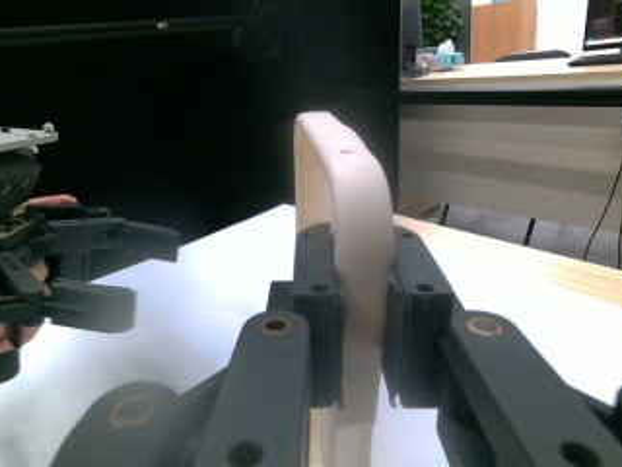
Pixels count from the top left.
Determine whether the tub @ x=345, y=242 is located at a distance greater than 60 millimeters from the camera.
yes
Compute the norm of the vector from point x=438, y=211 to the tub @ x=345, y=242. Answer in mm. Number only.
2170
Which of point x=352, y=395 and point x=574, y=384 is at the front, depth-wise?
point x=352, y=395
Distance from point x=574, y=384 to point x=422, y=263, in mm? Number only.
273
what is distance of point x=422, y=263 to the camera
Answer in mm. Number only.
84
Camera-to-point x=438, y=211 range, in mm? Number only.
2150
For this image, is point x=313, y=382 less than 40 millimeters away from the camera?
no
